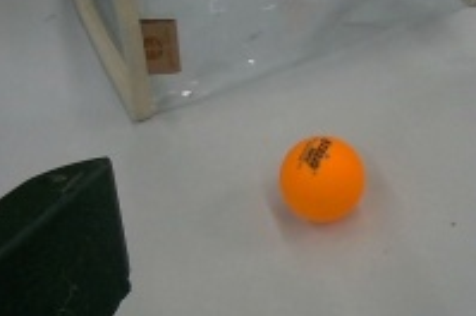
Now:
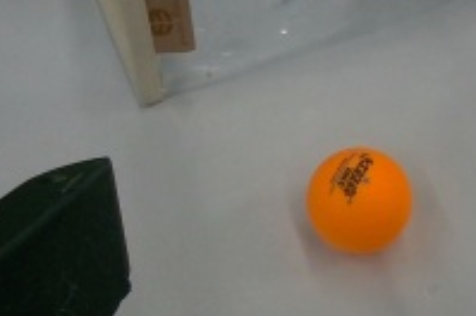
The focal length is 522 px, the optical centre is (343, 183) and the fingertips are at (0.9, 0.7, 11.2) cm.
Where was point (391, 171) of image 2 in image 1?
[346, 151]
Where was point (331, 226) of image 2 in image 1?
[300, 197]
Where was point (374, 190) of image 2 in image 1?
[333, 164]
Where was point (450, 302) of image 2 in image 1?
[402, 260]
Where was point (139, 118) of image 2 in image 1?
[133, 132]
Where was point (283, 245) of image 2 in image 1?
[260, 223]
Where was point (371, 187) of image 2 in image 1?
[332, 161]
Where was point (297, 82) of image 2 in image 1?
[266, 98]
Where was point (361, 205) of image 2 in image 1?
[324, 176]
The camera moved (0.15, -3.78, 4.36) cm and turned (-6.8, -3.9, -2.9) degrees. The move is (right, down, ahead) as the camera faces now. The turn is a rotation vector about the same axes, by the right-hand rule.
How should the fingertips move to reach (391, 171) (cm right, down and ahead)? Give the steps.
In image 1: (346, 151)
Lens distortion: small
Without the rotation = (346, 151) rotated by (6.8, 3.9, 2.9) degrees = (385, 89)
Parallax in y = 89 - 171 = -82 px
Pixels from centre = 89 - 183 = -94 px
Depth = (focal length · move down - pixels from centre · move ahead) / parallax = (522 · (-3.78) - (-94) · 4.36) / (-82) = (-1973.16 - (-409.84)) / (-82) = -1563.32 / (-82) = 19.1 cm
Right of the camera = (x - centre x) · depth / focal length = (391 - 343) · 19.1 / 522 = 1.8 cm
Down from the camera = (y - centre y) · depth / focal length = (171 - 183) · 19.1 / 522 = -0.4 cm
From the fingertips = (right, down, depth) - fingertips = (1.8, -0.4, 19.1) - (0.9, 0.7, 11.2) = (0.9, -1.1, 7.9) cm
If I closed now, would that point be between the fingertips? no
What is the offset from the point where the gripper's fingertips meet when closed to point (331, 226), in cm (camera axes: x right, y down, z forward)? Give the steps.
In image 1: (300, 197)
Lens distortion: small
Without the rotation = (300, 197) rotated by (6.8, 3.9, 2.9) degrees = (336, 134)
Parallax in y = 134 - 226 = -92 px
Pixels from centre = 134 - 183 = -49 px
Depth = (focal length · move down - pixels from centre · move ahead) / parallax = (522 · (-3.78) - (-49) · 4.36) / (-92) = (-1973.16 - (-213.64)) / (-92) = -1759.52 / (-92) = 19.1 cm
Right of the camera = (x - centre x) · depth / focal length = (331 - 343) · 19.1 / 522 = -0.4 cm
Down from the camera = (y - centre y) · depth / focal length = (226 - 183) · 19.1 / 522 = 1.6 cm
From the fingertips = (right, down, depth) - fingertips = (-0.4, 1.6, 19.1) - (0.9, 0.7, 11.2) = (-1.3, 0.9, 7.9) cm
If I closed now, would that point be between the fingertips? no
